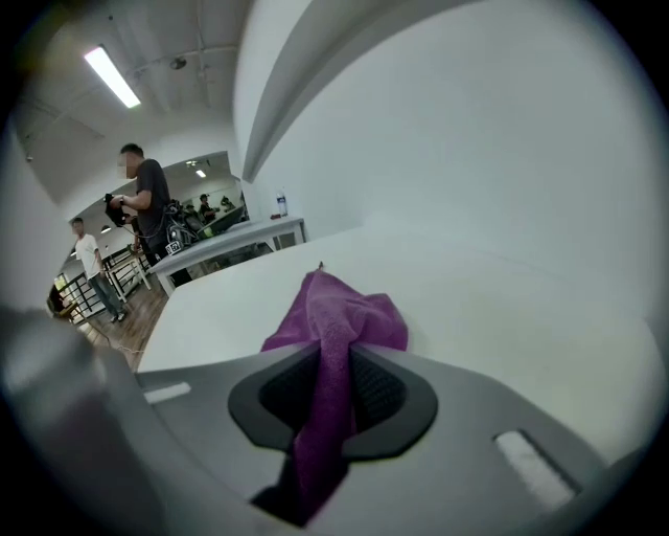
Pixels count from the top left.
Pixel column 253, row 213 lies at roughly 2.702 meters from the camera.
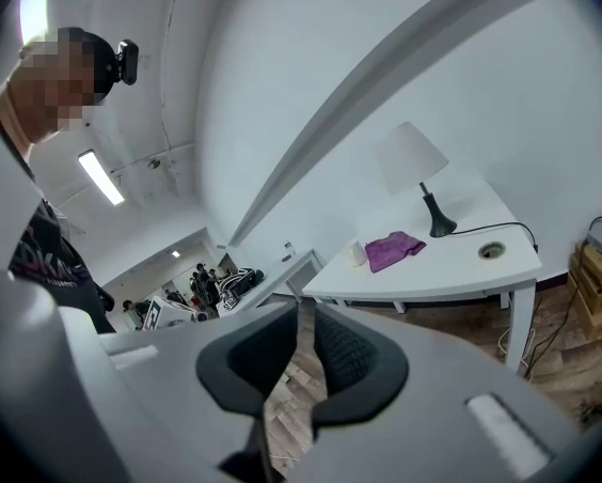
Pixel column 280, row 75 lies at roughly 0.649 meters from the camera.
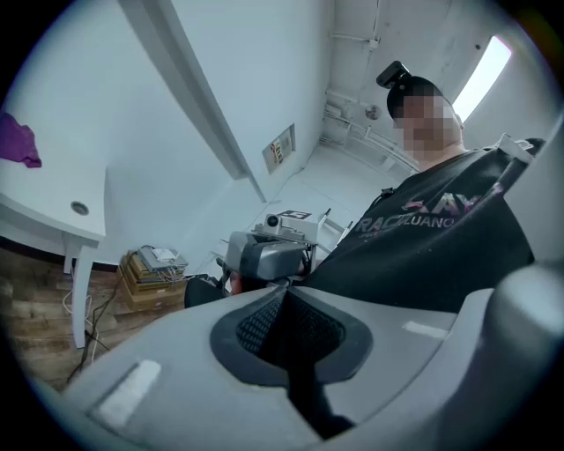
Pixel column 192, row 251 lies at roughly 1.282 meters from the camera.
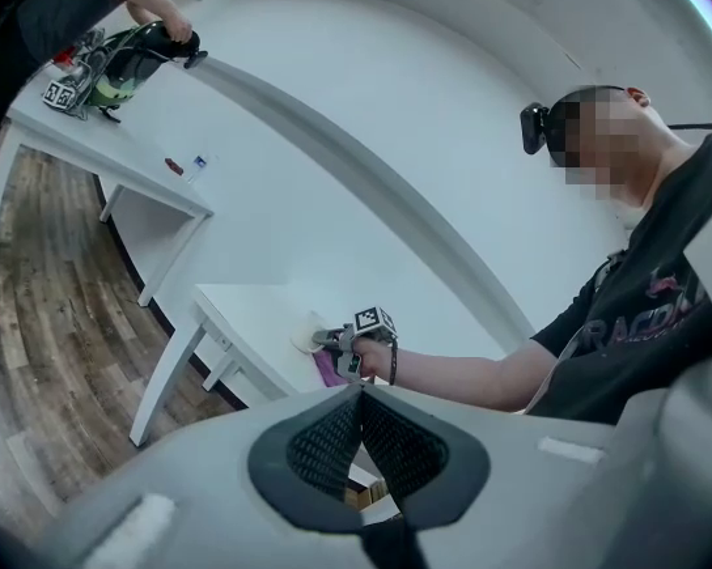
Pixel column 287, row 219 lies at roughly 0.920 meters from the camera.
